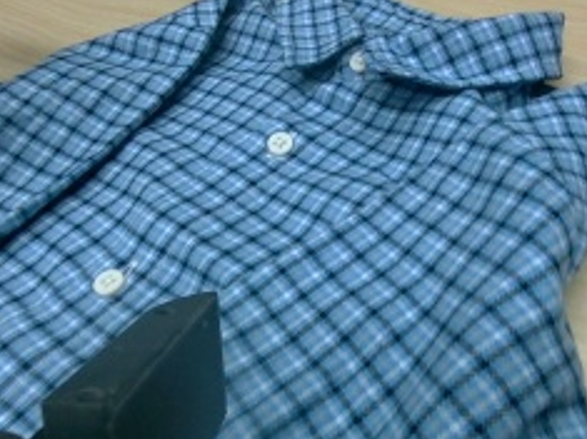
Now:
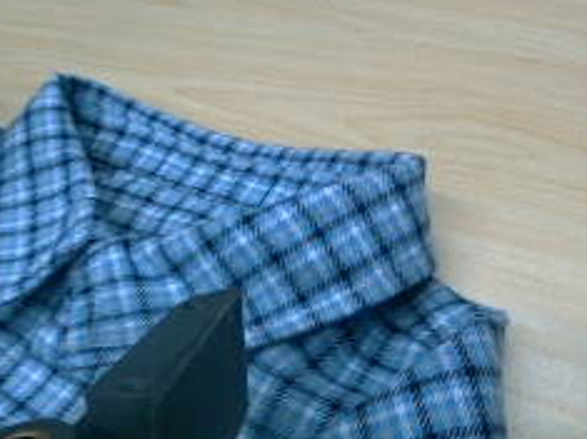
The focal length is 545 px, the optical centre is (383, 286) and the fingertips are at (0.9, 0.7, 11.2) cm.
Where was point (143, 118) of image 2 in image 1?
out of view
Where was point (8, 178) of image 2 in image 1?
[297, 12]
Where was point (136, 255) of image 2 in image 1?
[391, 44]
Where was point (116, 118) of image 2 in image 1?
out of view
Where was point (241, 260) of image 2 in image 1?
[456, 47]
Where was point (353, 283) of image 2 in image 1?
[518, 67]
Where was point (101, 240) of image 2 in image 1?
[371, 34]
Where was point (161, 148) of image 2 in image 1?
[384, 13]
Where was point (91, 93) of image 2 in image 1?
out of view
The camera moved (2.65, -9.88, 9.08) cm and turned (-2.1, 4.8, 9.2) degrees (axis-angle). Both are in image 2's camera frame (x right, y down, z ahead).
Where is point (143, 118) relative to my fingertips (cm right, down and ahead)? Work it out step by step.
In image 1: out of view, so can't triangulate
Depth: about 18.0 cm
Right of the camera = (x - centre x) * depth / focal length = (143 - 383) * 18.0 / 545 = -7.9 cm
Down from the camera = (y - centre y) * depth / focal length = (118 - 286) * 18.0 / 545 = -5.5 cm
From the fingertips = (right, down, depth) - fingertips = (-7.9, -5.5, 18.0) - (0.9, 0.7, 11.2) = (-8.8, -6.2, 6.8) cm
If I closed now, would that point be between the fingertips? no
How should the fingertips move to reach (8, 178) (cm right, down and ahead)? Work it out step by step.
In image 1: (297, 12)
Lens distortion: small
Without the rotation = (297, 12) rotated by (2.1, -4.8, -9.2) degrees = (201, 2)
Disparity in x = 201 - 8 = 193 px
Pixels from centre = 201 - 383 = -182 px
Depth = (focal length * move right - pixels from centre * move ahead) / disparity = (545 * 2.65 - (-182) * 9.08) / 193 = (1444.25 - (-1652.56)) / 193 = 3096.81 / 193 = 16.0 cm
Right of the camera = (x - centre x) * depth / focal length = (8 - 383) * 16.0 / 545 = -11.0 cm
Down from the camera = (y - centre y) * depth / focal length = (178 - 286) * 16.0 / 545 = -3.2 cm
From the fingertips = (right, down, depth) - fingertips = (-11.0, -3.2, 16.0) - (0.9, 0.7, 11.2) = (-11.9, -3.9, 4.8) cm
If I closed now, would that point be between the fingertips? no
